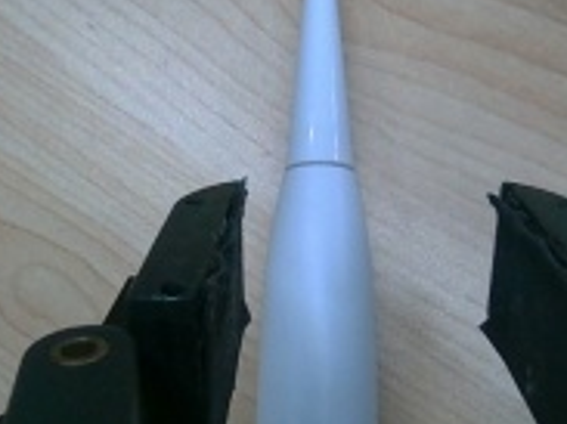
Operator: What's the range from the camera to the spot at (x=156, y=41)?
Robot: roughly 0.176 m
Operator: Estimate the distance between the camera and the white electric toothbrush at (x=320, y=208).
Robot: roughly 0.145 m
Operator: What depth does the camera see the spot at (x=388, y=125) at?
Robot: roughly 0.165 m
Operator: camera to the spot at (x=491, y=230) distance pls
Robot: roughly 0.157 m
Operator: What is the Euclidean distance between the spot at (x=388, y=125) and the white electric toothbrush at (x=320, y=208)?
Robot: roughly 0.034 m
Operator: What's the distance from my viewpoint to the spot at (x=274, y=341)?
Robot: roughly 0.141 m
